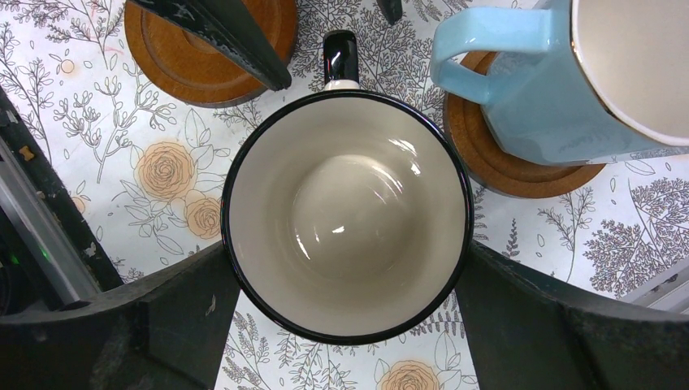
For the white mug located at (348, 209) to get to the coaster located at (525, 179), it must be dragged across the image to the right.
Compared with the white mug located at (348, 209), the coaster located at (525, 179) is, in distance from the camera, farther.
